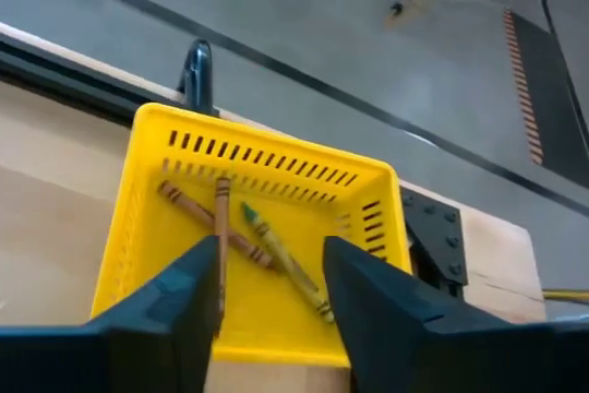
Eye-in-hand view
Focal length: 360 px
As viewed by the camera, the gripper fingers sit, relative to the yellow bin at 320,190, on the left.
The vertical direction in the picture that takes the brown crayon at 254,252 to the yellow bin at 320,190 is up.
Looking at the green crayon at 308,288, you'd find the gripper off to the left in this shot.
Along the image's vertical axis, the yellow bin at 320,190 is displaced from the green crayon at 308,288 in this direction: up.
